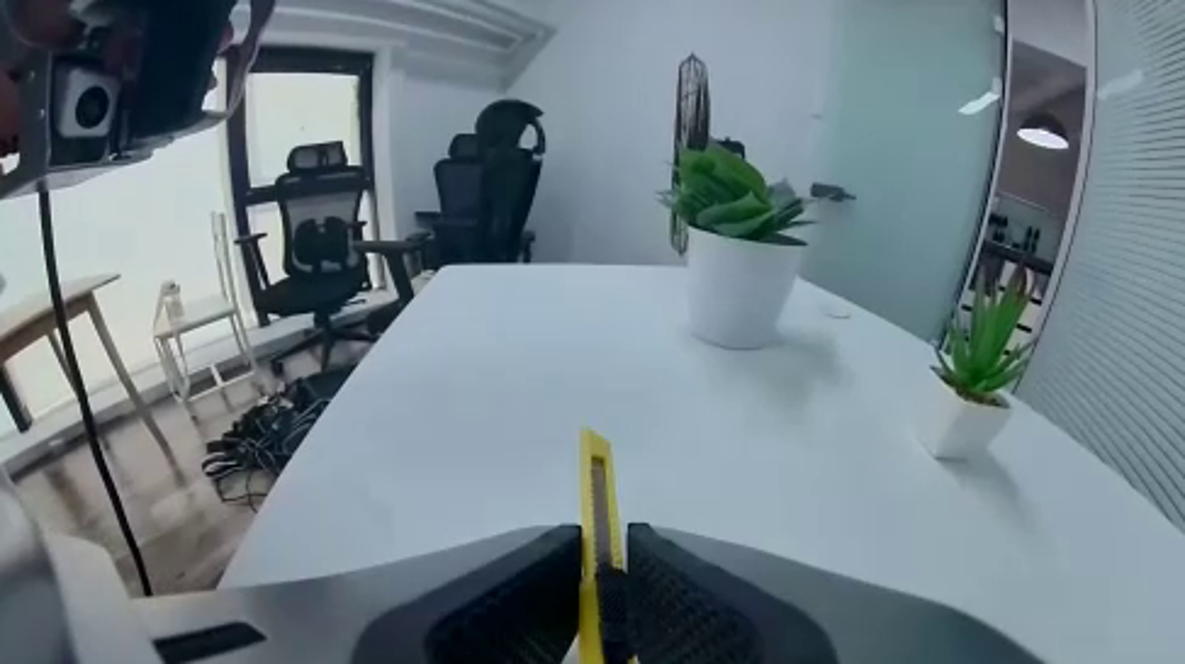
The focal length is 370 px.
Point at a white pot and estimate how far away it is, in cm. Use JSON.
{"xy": [740, 280], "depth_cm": 28.6}
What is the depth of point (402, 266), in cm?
116.7
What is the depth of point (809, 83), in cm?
155.0
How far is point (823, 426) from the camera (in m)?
0.231
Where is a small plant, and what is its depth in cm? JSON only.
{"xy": [719, 193], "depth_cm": 27.4}
